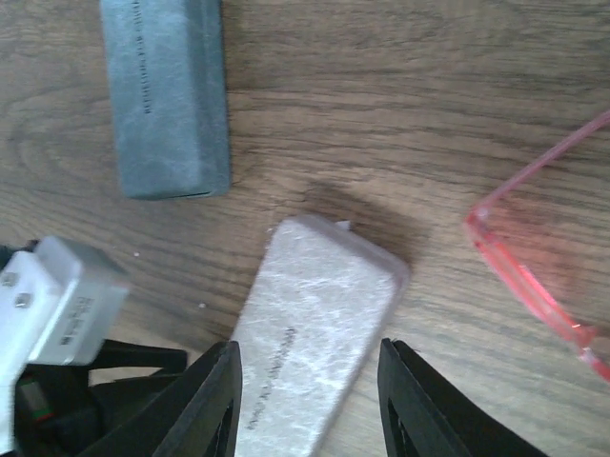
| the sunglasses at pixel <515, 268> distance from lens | 171 mm |
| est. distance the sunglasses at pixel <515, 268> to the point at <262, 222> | 137 mm |
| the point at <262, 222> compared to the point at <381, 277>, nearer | the point at <381, 277> |
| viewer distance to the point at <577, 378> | 164 mm |
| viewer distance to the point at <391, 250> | 196 mm |
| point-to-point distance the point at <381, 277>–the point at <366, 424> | 100 mm |
